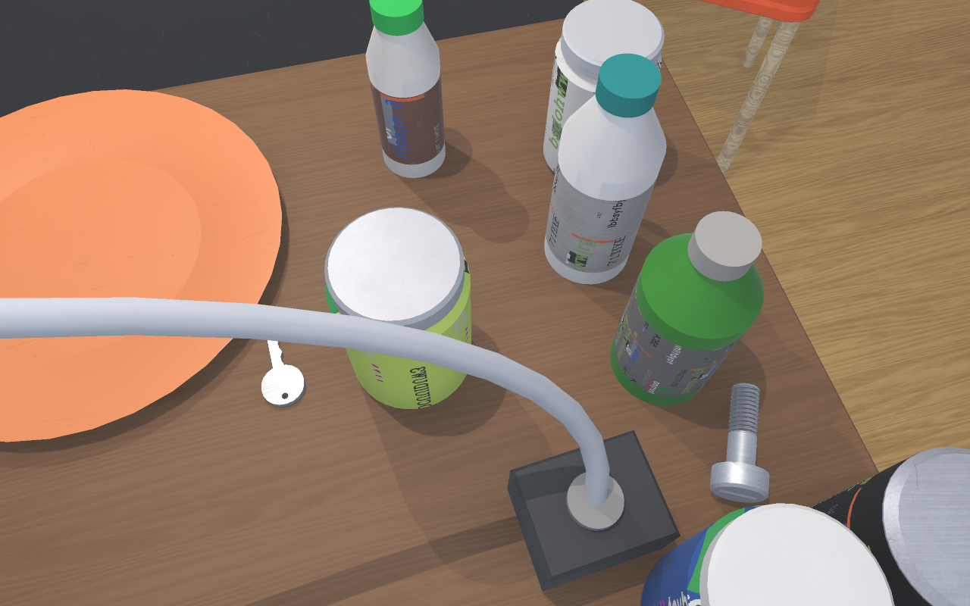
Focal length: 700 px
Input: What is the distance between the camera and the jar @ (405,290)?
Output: 330mm.
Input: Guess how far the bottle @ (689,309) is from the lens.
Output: 336mm.
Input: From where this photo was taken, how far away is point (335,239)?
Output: 344mm.
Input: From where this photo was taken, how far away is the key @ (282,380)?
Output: 425mm.
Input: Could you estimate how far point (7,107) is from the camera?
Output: 670mm.
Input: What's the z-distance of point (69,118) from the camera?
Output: 510mm.
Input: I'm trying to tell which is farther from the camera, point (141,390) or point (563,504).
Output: Point (141,390).
